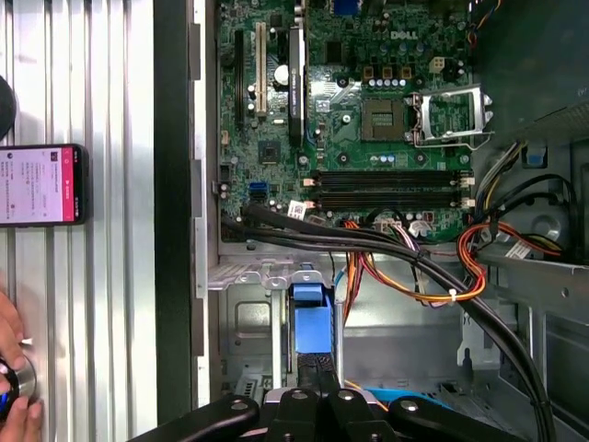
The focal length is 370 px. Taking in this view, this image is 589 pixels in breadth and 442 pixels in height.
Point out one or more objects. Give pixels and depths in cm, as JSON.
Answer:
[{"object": "phone", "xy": [41, 184], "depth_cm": 35.2}]

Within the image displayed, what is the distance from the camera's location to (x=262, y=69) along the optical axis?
0.343 m

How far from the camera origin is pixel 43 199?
0.352m

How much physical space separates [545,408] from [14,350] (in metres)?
0.442

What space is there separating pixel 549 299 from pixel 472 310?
50mm

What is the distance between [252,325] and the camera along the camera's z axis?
0.364m

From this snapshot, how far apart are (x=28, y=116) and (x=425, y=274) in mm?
414

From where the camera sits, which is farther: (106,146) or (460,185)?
(106,146)

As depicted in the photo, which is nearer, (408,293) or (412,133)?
(408,293)

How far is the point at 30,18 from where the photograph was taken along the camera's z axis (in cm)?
36.8

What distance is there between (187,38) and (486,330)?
0.898ft

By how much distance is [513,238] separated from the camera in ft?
1.064

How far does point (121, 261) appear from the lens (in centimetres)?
36.6

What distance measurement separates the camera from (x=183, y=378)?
0.632ft

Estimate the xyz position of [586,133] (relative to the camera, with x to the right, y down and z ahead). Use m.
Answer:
(0.252, -0.079, 0.310)

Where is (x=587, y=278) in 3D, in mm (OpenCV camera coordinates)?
(176, 32, 216)

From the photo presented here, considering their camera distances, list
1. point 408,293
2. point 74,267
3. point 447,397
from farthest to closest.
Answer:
1. point 74,267
2. point 447,397
3. point 408,293

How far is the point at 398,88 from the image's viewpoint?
0.352 metres
